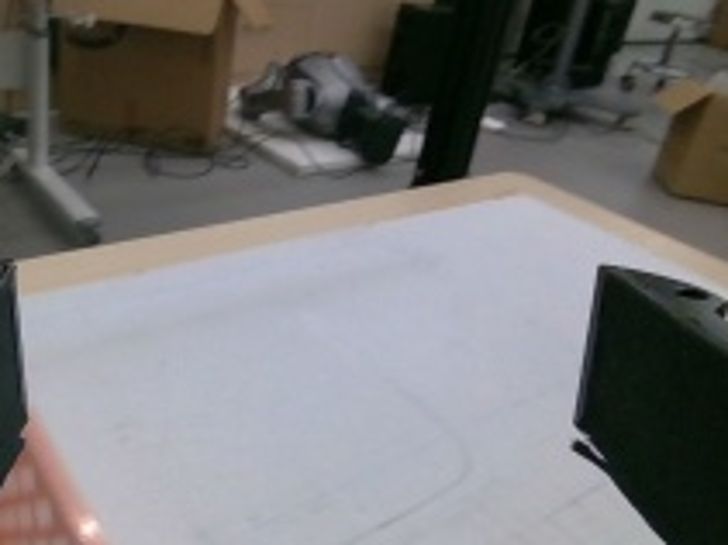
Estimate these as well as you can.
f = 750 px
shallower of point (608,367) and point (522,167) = Point (608,367).
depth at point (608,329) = 0.3ft.
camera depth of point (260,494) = 1.1ft.
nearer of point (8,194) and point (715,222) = Point (8,194).
